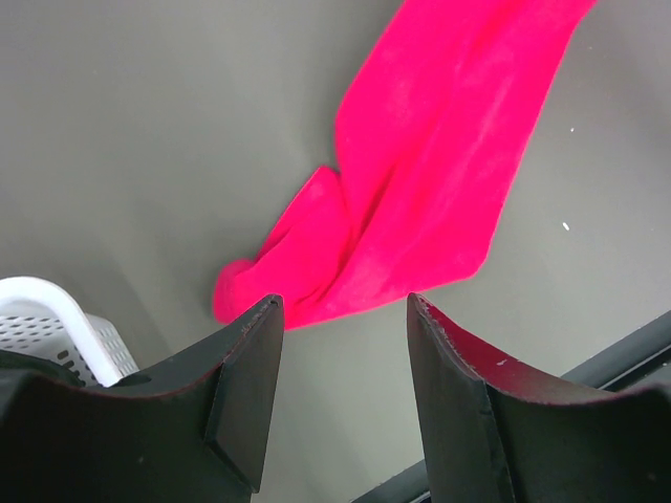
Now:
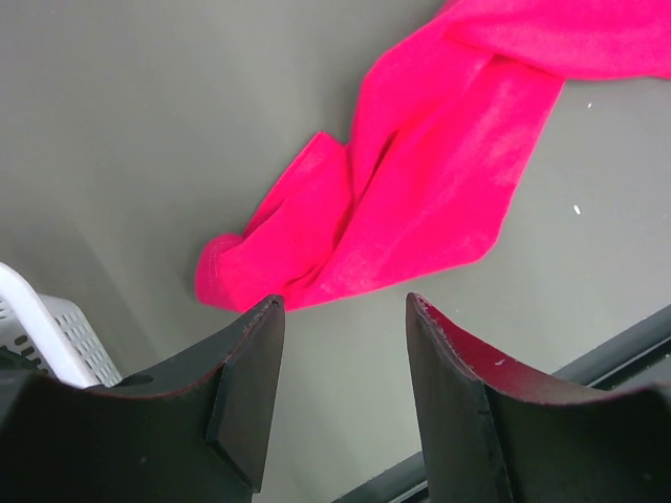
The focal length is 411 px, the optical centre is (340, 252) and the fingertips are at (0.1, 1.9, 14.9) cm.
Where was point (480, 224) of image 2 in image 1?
[472, 242]
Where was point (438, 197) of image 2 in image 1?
[433, 218]
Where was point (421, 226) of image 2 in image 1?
[418, 246]
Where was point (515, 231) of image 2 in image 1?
[504, 247]
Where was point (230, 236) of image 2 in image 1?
[243, 261]
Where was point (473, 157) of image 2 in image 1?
[462, 181]
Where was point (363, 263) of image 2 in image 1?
[366, 281]
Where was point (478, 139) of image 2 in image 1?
[466, 165]
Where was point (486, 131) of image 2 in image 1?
[473, 157]
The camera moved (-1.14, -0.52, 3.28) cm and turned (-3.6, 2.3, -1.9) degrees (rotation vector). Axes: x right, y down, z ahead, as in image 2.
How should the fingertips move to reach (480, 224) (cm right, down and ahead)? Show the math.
In image 1: (472, 242)
Lens distortion: small
With the camera's turn undone = (472, 242) rotated by (3.6, -2.3, 1.9) degrees = (455, 220)
Parallax in x = 455 - 480 = -25 px
Pixels from centre = 455 - 340 = 115 px
Depth = (focal length * move right - pixels from centre * move ahead) / parallax = (411 * (-1.14) - 115 * 3.28) / (-25) = (-468.54 - 377.2) / (-25) = -845.74 / (-25) = 33.8 cm
Right of the camera = (x - centre x) * depth / focal length = (480 - 340) * 33.8 / 411 = 11.5 cm
Down from the camera = (y - centre y) * depth / focal length = (224 - 252) * 33.8 / 411 = -2.3 cm
From the fingertips = (right, down, depth) - fingertips = (11.5, -2.3, 33.8) - (0.1, 1.9, 14.9) = (11.4, -4.2, 18.9) cm
Would closing now pinch that exact spot? no
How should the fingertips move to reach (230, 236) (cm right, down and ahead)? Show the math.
In image 1: (243, 261)
Lens distortion: small
With the camera's turn undone = (243, 261) rotated by (3.6, -2.3, 1.9) degrees = (225, 232)
Parallax in x = 225 - 230 = -5 px, too small to triangulate
Depth: about 29.5 cm
Right of the camera = (x - centre x) * depth / focal length = (230 - 340) * 29.5 / 411 = -7.9 cm
Down from the camera = (y - centre y) * depth / focal length = (236 - 252) * 29.5 / 411 = -1.1 cm
From the fingertips = (right, down, depth) - fingertips = (-7.9, -1.1, 29.5) - (0.1, 1.9, 14.9) = (-8.0, -3.0, 14.6) cm
Would closing now pinch that exact spot? no
